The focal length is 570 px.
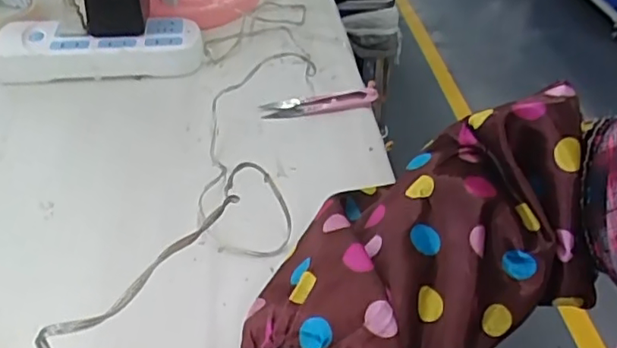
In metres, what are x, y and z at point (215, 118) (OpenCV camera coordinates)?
(-0.076, -0.045, 0.464)

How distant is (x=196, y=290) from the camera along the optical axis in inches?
13.47

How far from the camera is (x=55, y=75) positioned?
51.9cm

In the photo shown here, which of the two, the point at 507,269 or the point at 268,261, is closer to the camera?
the point at 507,269

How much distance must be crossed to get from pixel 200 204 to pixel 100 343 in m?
0.116

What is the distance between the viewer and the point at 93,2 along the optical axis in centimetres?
51.6

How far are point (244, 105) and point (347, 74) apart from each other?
0.115m

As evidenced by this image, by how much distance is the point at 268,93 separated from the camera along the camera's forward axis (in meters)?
0.492

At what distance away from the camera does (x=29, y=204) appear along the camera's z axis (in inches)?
15.81

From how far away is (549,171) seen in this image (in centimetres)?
29.8

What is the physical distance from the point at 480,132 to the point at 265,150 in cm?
17.6

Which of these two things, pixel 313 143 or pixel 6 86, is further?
pixel 6 86

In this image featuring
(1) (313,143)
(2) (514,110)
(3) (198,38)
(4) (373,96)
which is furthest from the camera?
(3) (198,38)

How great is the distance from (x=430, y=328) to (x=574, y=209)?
96 millimetres

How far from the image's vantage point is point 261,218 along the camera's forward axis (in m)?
0.399

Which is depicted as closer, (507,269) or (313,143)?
(507,269)

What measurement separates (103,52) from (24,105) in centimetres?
8.3

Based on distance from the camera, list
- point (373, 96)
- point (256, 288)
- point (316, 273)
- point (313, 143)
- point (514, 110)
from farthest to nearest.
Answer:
point (373, 96), point (313, 143), point (256, 288), point (514, 110), point (316, 273)

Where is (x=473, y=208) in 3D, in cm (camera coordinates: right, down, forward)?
(8.5, 1.8, 29.6)

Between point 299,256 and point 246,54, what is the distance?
0.329 metres

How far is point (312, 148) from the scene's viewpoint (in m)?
0.450

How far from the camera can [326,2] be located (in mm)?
711

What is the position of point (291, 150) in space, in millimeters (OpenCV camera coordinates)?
(-13, -19, 448)
